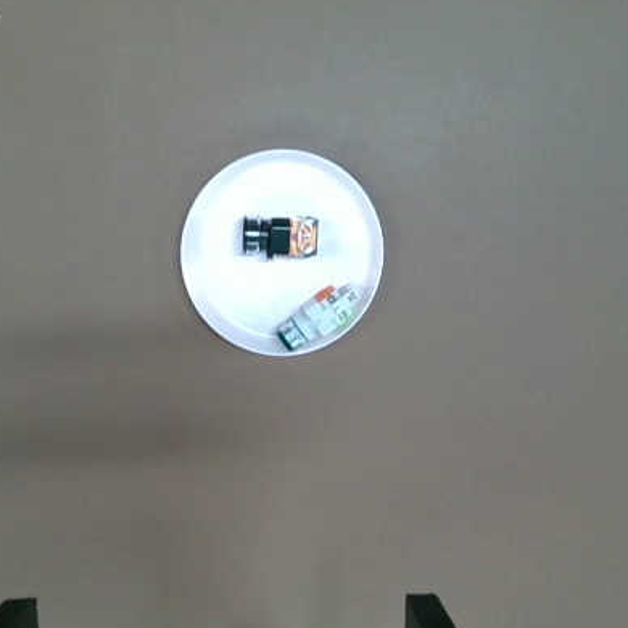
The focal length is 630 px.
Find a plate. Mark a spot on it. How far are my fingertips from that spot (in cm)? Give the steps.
Where the fingertips would meet: at (221, 607), depth ≈ 16.4 cm
Plate: at (243, 293), depth ≈ 58.7 cm
Ahead = object depth − fingertip depth = 58.7 − 16.4 = 42.3 cm
Right of the fingertips ≈ -0.7 cm
Down from the fingertips ≈ -14.2 cm
Total distance = √(ahead² + right² + down²) = √(42.3² + (-0.7)² + (-14.2)²) = 44.6 cm
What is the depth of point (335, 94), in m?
0.545
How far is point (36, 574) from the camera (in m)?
0.660
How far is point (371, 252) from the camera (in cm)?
57.2
